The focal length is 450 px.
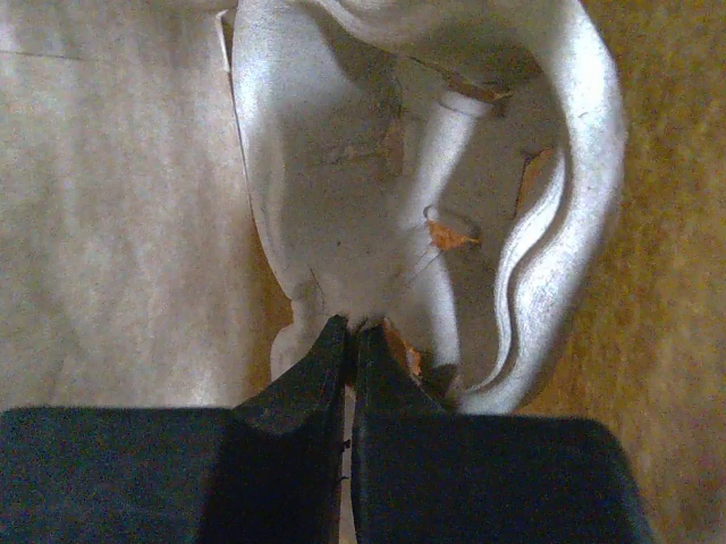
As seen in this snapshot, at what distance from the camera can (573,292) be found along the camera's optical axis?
0.100 metres

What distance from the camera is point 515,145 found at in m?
0.115

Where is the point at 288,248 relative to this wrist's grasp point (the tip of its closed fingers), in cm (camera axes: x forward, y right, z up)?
(0.3, -2.3, 2.6)

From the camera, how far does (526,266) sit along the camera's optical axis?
0.099 meters

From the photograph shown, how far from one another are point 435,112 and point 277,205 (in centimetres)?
5.9

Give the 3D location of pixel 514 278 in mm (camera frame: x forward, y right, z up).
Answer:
(101, 32, -2)

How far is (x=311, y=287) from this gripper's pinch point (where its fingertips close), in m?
0.020

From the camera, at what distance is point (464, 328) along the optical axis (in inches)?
4.68

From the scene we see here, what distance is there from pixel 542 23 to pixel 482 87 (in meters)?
0.031

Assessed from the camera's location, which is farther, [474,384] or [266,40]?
[266,40]

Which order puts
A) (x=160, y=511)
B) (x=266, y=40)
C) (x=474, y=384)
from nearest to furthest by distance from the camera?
1. (x=160, y=511)
2. (x=474, y=384)
3. (x=266, y=40)

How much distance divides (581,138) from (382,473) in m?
0.082

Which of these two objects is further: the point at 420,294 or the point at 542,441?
the point at 420,294

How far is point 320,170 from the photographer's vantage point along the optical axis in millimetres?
149

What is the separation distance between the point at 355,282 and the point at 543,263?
0.195ft

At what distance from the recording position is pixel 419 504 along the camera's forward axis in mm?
29

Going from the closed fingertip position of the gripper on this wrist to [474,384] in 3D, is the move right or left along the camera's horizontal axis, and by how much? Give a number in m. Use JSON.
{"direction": "right", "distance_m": 0.031}

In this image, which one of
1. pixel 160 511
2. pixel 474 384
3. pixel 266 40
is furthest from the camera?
pixel 266 40

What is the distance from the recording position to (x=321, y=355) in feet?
0.345

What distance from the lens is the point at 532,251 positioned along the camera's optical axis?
3.90 inches

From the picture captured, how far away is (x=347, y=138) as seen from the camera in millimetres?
146

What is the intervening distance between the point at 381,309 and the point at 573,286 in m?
0.052

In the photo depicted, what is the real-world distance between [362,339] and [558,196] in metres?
0.059

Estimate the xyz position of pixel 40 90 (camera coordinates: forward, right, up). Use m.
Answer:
(0.223, -0.168, 0.091)

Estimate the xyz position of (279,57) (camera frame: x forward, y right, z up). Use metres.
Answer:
(0.138, -0.029, 0.066)
